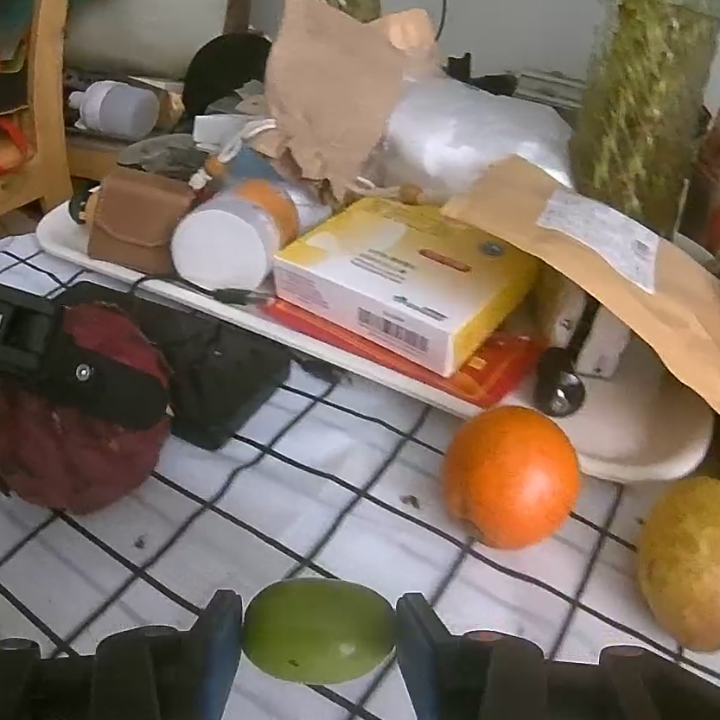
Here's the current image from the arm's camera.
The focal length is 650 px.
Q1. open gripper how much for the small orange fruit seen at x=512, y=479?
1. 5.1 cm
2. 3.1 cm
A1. 1. 5.1 cm

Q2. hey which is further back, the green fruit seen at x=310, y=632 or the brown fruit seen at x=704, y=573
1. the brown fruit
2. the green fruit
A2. 1. the brown fruit

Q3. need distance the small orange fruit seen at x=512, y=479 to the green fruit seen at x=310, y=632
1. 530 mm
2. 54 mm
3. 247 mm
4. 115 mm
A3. 4. 115 mm

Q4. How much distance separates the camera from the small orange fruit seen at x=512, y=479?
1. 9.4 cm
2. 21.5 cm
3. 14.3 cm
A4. 2. 21.5 cm

